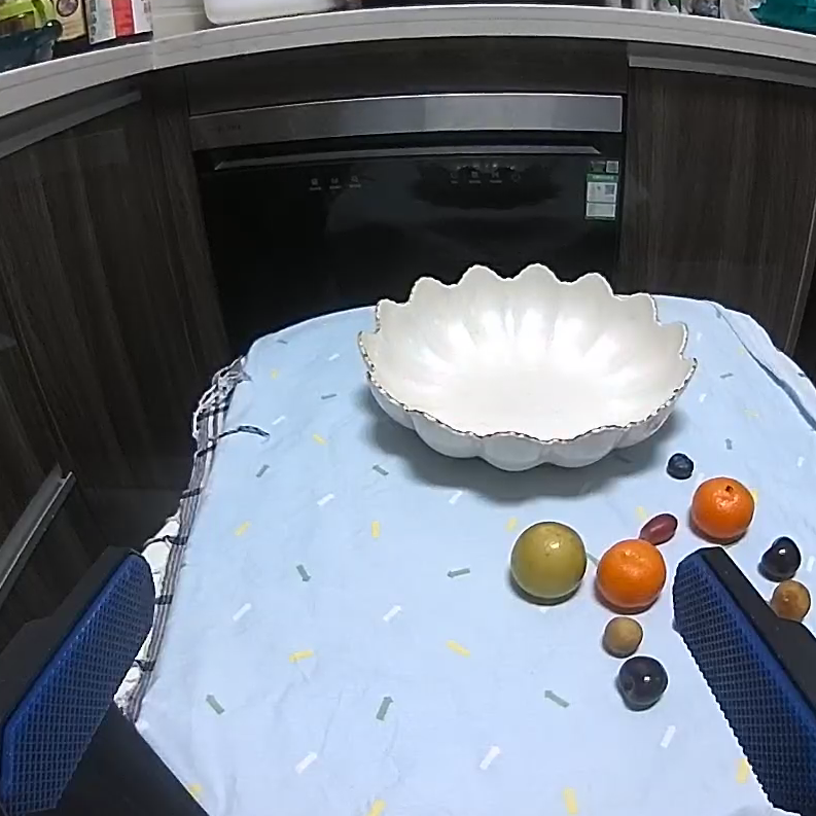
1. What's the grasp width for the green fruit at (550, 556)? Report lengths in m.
~0.046 metres
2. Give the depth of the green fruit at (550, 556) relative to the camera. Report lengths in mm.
~362 millimetres
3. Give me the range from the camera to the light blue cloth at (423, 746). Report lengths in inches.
~11.5 inches
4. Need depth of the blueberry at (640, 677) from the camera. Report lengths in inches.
~11.7 inches
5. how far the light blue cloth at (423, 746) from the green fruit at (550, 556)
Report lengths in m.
~0.135 metres
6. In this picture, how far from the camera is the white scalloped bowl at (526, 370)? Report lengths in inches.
~23.4 inches
